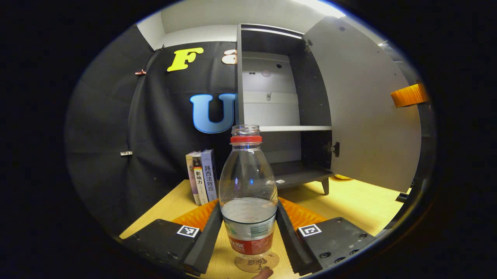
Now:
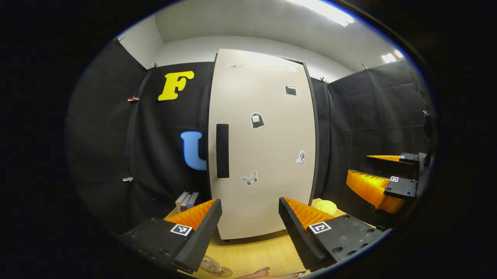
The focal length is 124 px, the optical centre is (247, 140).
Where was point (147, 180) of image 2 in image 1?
[148, 154]
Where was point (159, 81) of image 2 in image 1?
[168, 57]
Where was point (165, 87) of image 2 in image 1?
[175, 60]
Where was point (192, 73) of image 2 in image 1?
[201, 48]
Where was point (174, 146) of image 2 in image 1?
[182, 111]
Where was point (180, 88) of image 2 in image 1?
[190, 60]
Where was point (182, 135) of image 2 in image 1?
[192, 98]
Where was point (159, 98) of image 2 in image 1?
[168, 69]
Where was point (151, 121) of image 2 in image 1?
[158, 90]
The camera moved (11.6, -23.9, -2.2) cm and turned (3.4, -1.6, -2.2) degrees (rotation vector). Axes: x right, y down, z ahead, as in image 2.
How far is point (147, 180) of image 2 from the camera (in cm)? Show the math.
In image 1: (148, 154)
Lens distortion: too large to triangulate
Estimated depth ≈ 69.7 cm
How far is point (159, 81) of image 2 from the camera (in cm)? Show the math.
In image 1: (168, 57)
Lens distortion: too large to triangulate
Estimated depth ≈ 74.8 cm
